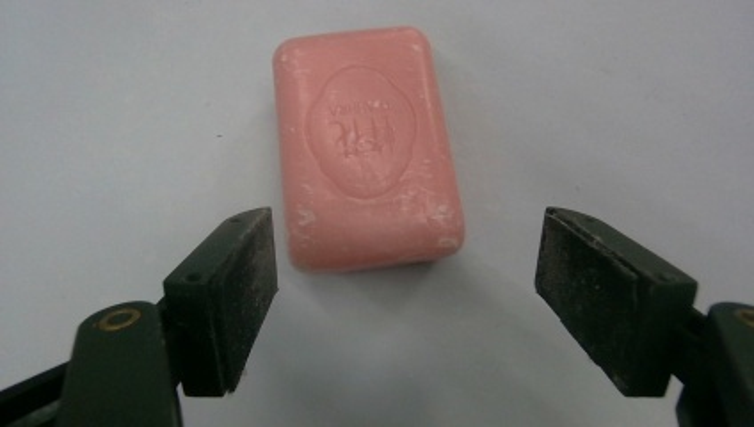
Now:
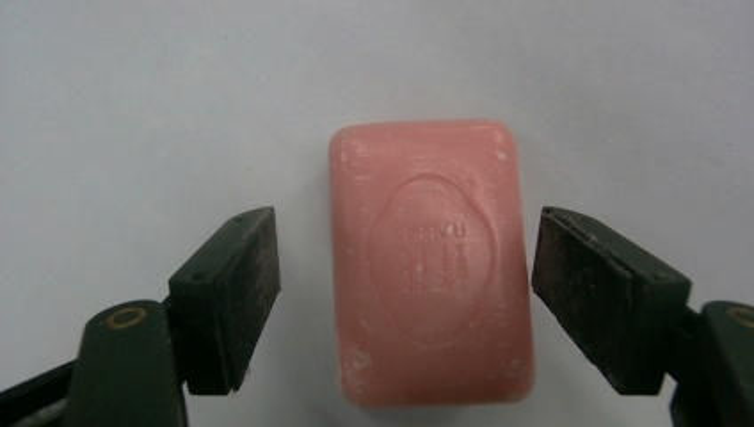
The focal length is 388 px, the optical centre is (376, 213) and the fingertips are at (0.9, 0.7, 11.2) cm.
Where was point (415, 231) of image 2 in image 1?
[347, 107]
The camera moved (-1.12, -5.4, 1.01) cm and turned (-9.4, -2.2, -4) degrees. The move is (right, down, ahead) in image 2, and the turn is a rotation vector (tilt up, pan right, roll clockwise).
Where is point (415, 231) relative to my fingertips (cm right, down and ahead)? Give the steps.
Same point in image 1: (347, 107)
Lens distortion: small
With the camera's turn undone = (347, 107) rotated by (9.4, 2.2, 4) degrees = (371, 34)
Shift in y = 34 − 231 = -197 px
Pixels from centre = 34 − 213 = -179 px
Depth = (focal length × move down − pixels from centre × move ahead) / shift = (388 × (-5.4) − (-179) × 1.01) / (-197) = (-2095.2 − (-180.79)) / (-197) = -1914.41 / (-197) = 9.7 cm
Right of the camera = (x − centre x) × depth / focal length = (415 − 376) × 9.7 / 388 = 1.0 cm
Down from the camera = (y − centre y) × depth / focal length = (231 − 213) × 9.7 / 388 = 0.5 cm
Offset = (right, down, depth) − fingertips = (1.0, 0.5, 9.7) − (0.9, 0.7, 11.2) = (0.1, -0.2, -1.5) cm
Would closing now pinch that exact spot? yes
